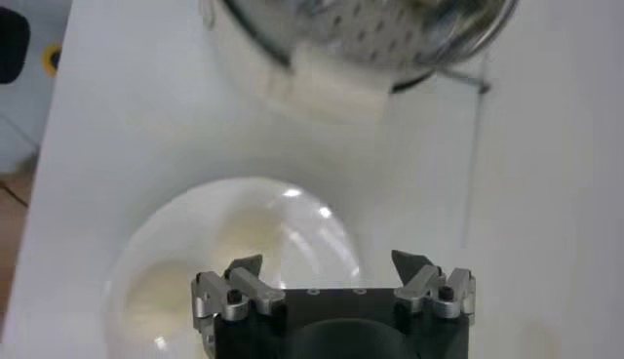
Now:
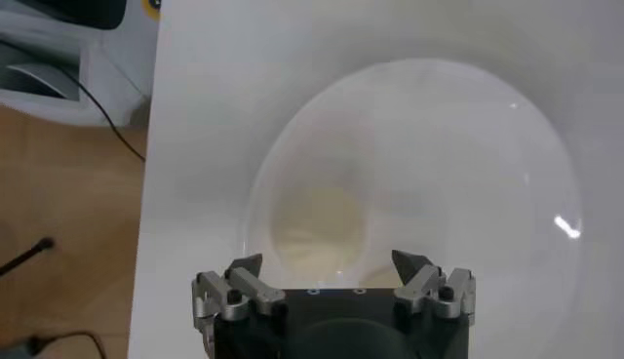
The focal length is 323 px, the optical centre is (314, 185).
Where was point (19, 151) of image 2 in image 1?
out of view
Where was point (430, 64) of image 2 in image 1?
[252, 180]
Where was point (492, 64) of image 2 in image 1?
[306, 174]
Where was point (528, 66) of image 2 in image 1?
[332, 176]
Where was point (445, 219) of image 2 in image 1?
[271, 284]
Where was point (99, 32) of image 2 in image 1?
out of view
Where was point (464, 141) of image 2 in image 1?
[284, 229]
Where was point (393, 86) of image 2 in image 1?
[226, 194]
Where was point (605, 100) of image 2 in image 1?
[385, 199]
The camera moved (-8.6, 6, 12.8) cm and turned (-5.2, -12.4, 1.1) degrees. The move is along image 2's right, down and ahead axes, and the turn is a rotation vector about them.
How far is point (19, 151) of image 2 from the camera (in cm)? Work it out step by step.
In image 1: out of view, so can't triangulate
Estimated depth ≈ 93.4 cm
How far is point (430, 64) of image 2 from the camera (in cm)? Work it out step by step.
In image 1: (252, 180)
Lens distortion: small
Corrected for the turn = (252, 180) rotated by (5.2, 12.4, -1.1) degrees = (322, 151)
Shift in x = 322 - 430 = -108 px
Pixels from centre = 322 - 314 = 8 px
Depth = (focal length × move right - pixels from centre × move ahead) / shift = (323 × (-8.6) - 8 × 12.8) / (-108) = (-2777.8 - 102.4) / (-108) = -2880.2 / (-108) = 26.7 cm
